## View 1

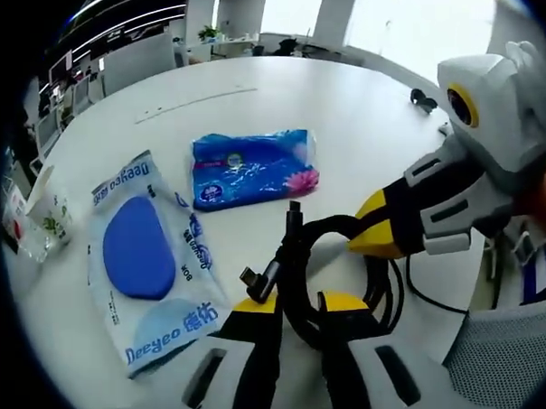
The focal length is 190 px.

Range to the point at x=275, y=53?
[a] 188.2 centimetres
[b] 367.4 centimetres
[a] 188.2 centimetres
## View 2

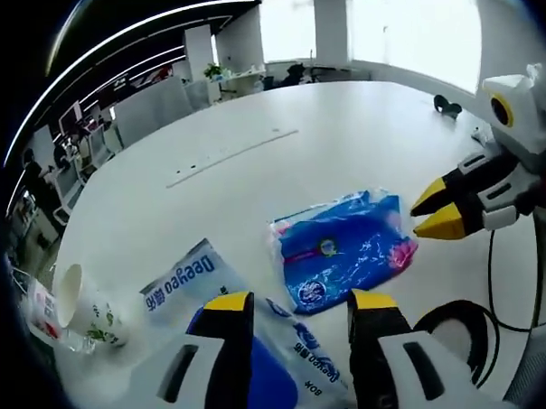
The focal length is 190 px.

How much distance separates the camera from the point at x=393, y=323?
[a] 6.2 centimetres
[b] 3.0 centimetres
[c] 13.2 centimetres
[a] 6.2 centimetres
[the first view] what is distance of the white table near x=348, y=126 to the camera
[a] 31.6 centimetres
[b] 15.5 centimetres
[a] 31.6 centimetres
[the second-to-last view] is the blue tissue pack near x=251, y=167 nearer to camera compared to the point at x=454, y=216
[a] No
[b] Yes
[a] No
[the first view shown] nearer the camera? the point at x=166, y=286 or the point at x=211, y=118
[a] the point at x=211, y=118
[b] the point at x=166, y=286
[b] the point at x=166, y=286
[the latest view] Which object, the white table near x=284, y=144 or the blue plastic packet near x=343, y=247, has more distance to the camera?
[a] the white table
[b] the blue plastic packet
[a] the white table
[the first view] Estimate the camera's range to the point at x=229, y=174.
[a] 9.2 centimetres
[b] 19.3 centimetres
[b] 19.3 centimetres
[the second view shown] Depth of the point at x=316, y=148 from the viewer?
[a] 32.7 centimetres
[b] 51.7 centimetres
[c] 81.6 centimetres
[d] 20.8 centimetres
[a] 32.7 centimetres
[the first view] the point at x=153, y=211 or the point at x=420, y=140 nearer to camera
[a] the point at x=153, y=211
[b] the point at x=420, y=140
[a] the point at x=153, y=211
